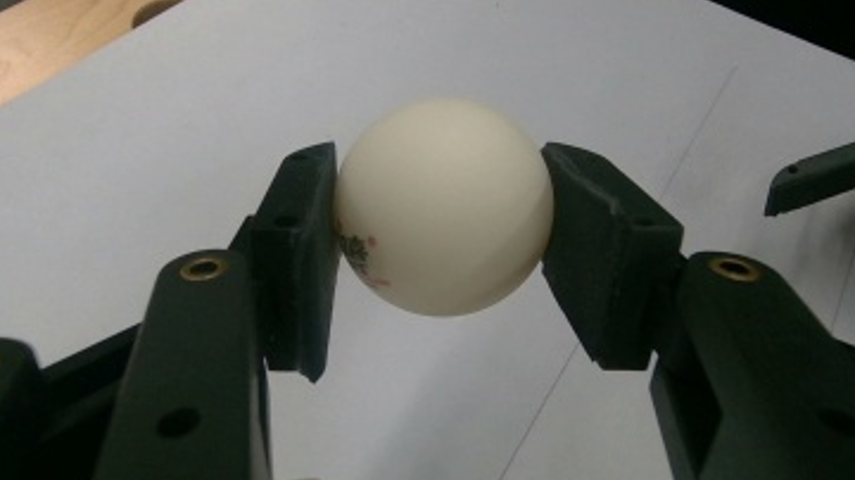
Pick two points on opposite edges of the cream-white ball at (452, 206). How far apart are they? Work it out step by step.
True size ~ 4.4 cm
Endpoints: (336, 206), (552, 206)
Size in the image = 552 - 336 = 216 px
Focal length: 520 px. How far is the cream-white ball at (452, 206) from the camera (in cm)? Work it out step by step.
Depth = focal length * true size / size in the image = 520 * 4.4 / 216 = 10.6 cm
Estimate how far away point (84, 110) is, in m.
0.271
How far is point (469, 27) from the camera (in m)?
0.333
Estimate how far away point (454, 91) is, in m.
0.301
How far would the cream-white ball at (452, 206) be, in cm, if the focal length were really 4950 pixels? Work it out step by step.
Depth = focal length * true size / size in the image = 4950 * 4.4 / 216 = 100.8 cm
